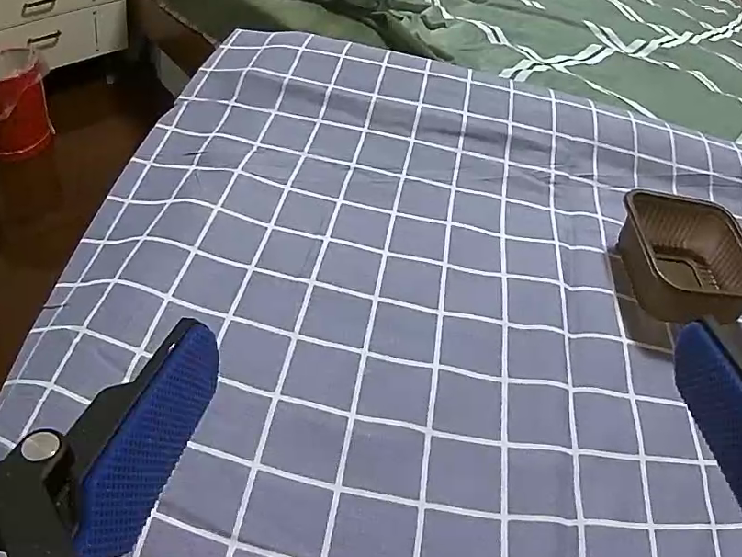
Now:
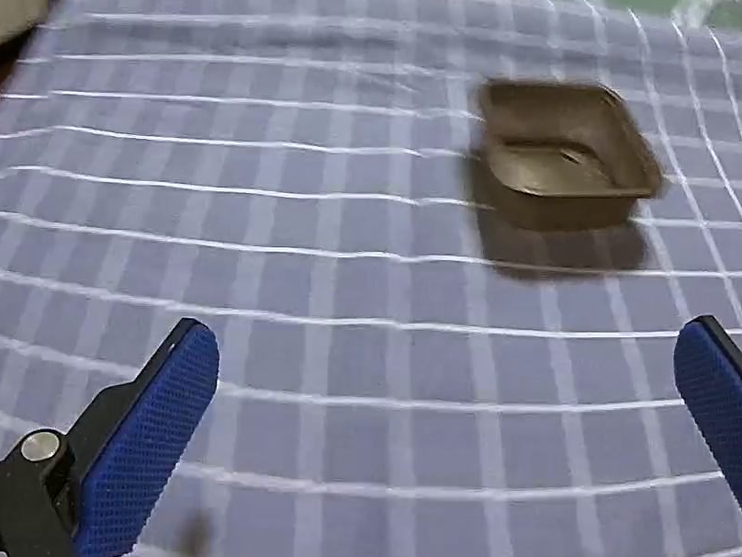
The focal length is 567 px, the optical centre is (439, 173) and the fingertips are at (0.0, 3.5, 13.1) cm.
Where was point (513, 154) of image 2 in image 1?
[655, 257]
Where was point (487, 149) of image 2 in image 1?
[630, 250]
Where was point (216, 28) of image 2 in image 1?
[375, 104]
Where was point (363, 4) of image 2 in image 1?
[509, 106]
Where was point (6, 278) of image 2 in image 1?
[170, 302]
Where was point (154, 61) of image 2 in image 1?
[322, 125]
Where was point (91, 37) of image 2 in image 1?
[250, 88]
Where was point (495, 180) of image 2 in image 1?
[654, 277]
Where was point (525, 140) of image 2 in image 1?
[657, 246]
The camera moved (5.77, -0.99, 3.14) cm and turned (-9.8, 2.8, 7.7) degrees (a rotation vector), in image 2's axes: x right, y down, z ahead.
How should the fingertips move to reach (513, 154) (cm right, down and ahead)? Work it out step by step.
Match in image 1: (655, 257)
Lens distortion: too large to triangulate
Depth: about 23.6 cm
Right of the camera = (x - centre x) * depth / focal length = (513 - 439) * 23.6 / 567 = 3.1 cm
Down from the camera = (y - centre y) * depth / focal length = (154 - 173) * 23.6 / 567 = -0.8 cm
Offset = (right, down, depth) - fingertips = (3.1, -0.8, 23.6) - (0.0, 3.5, 13.1) = (3.1, -4.3, 10.5) cm
Between the fingers? no
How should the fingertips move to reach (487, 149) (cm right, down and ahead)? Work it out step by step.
Match in image 1: (630, 250)
Lens distortion: too large to triangulate
Depth: about 21.3 cm
Right of the camera = (x - centre x) * depth / focal length = (487 - 439) * 21.3 / 567 = 1.8 cm
Down from the camera = (y - centre y) * depth / focal length = (149 - 173) * 21.3 / 567 = -0.9 cm
Offset = (right, down, depth) - fingertips = (1.8, -0.9, 21.3) - (0.0, 3.5, 13.1) = (1.8, -4.4, 8.2) cm
Between the fingers? no
